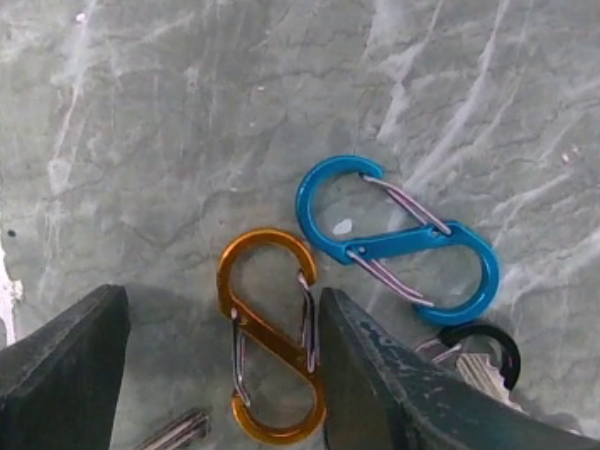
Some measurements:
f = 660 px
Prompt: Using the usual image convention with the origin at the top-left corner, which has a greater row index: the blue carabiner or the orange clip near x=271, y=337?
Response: The orange clip

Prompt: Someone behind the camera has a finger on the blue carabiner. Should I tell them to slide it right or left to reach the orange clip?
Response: Left

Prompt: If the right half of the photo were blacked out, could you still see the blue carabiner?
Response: No

